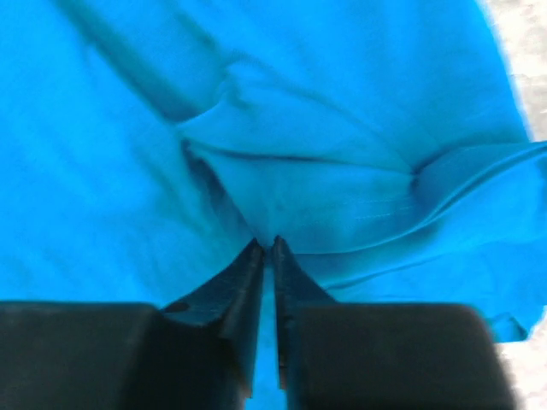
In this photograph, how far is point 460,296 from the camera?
198 millimetres

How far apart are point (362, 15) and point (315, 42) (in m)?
0.020

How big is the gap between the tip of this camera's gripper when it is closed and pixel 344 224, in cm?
3.6

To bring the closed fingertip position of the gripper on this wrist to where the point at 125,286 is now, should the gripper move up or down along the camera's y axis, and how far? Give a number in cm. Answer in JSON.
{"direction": "down", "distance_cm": 1.8}

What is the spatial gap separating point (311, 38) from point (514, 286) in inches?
7.88

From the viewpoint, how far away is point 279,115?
0.407 ft

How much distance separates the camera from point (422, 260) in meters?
0.173

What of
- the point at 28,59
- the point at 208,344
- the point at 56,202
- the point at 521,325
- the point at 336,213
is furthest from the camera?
the point at 521,325

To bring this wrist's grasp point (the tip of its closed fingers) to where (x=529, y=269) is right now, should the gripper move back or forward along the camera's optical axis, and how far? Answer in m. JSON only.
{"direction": "forward", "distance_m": 0.058}

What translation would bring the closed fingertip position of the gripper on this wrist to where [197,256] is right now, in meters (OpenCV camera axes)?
(-0.031, 0.005, 0.000)

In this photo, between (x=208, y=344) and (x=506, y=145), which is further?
(x=506, y=145)

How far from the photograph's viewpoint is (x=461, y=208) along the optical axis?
0.464 feet

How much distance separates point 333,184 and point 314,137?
0.025 metres

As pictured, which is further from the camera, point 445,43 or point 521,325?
point 521,325

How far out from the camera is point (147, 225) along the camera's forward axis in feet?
0.453

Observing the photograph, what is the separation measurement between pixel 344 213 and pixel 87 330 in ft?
0.424

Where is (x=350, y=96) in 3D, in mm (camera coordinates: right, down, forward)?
(28, -42, 131)

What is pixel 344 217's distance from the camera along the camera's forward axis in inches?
6.01

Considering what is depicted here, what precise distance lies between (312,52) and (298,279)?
8.1 cm

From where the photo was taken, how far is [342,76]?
128mm

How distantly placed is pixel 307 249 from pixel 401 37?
0.097 metres

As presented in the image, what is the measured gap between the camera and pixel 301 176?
0.141m

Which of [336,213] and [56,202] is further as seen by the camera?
[336,213]

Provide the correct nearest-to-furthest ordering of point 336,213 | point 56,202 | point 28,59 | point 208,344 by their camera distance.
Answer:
point 208,344, point 28,59, point 56,202, point 336,213

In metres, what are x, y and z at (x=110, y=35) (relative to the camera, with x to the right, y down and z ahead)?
(-0.054, -0.054, 0.107)

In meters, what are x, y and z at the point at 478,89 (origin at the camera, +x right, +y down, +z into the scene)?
(0.085, -0.049, 0.143)

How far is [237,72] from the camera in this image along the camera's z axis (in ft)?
0.380
